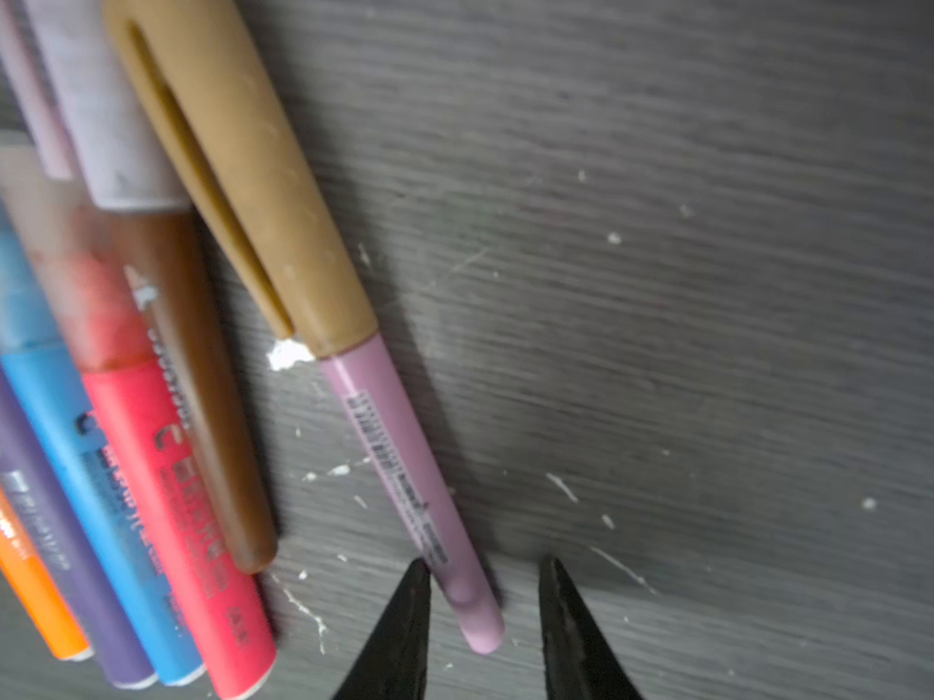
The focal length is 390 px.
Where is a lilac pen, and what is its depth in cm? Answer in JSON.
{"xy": [400, 472], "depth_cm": 7.9}
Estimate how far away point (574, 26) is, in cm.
5.7
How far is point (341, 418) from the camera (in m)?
0.087
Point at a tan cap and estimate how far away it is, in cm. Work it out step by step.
Position in the image: (243, 180)
Edges: (190, 193), (296, 141)
Size in the image = √((296 − 190)² + (193 − 141)²) = 118 px
True size ≈ 1.8 cm
Distance = focal length × true size ÷ size in the image = 390 × 1.8 ÷ 118 = 5.9 cm
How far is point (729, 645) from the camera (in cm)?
9.9
